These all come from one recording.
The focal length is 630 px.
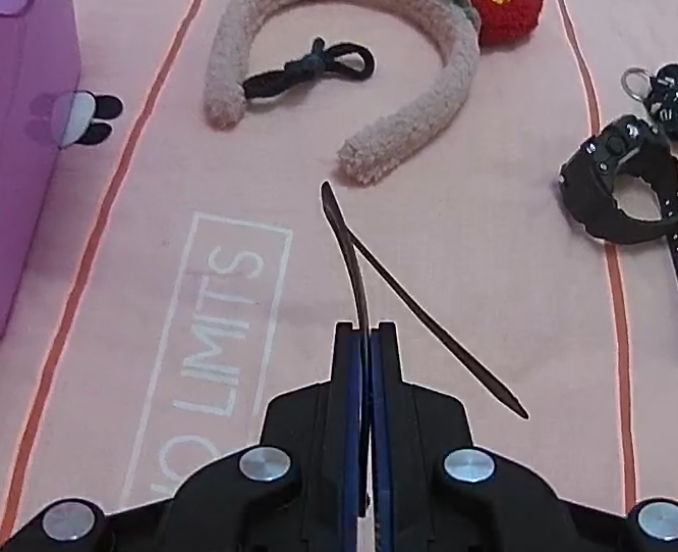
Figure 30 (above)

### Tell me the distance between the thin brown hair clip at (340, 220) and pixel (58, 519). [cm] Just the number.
23.5

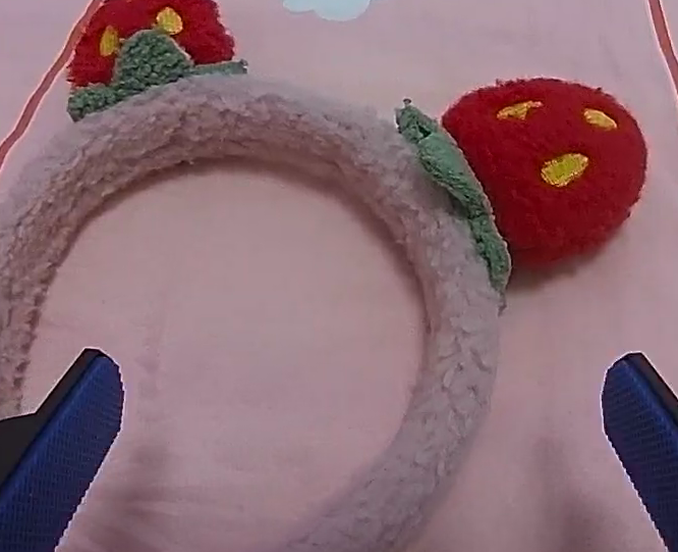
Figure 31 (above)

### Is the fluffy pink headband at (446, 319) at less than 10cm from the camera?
nope

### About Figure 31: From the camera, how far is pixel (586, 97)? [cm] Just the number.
16.7

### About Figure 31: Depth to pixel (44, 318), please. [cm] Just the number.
17.5

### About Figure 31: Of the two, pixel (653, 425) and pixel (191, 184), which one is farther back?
pixel (191, 184)

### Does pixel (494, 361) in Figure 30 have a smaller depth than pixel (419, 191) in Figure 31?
nope

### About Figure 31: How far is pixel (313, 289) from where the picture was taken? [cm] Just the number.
17.7

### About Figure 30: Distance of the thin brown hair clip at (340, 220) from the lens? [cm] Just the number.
29.5

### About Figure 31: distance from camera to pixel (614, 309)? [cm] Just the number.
16.9

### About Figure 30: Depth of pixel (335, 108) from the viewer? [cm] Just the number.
32.8

